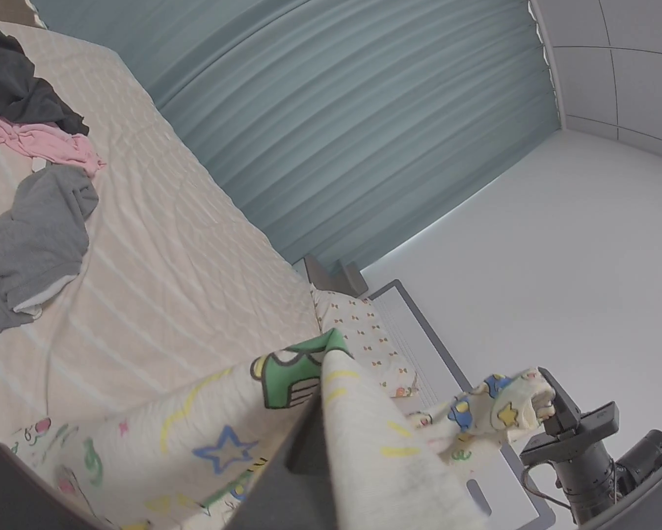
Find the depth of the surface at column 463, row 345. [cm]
108.8
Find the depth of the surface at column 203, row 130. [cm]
122.3
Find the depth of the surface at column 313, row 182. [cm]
152.6
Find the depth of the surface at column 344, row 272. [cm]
181.4
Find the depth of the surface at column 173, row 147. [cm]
88.8
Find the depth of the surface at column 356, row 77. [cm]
121.1
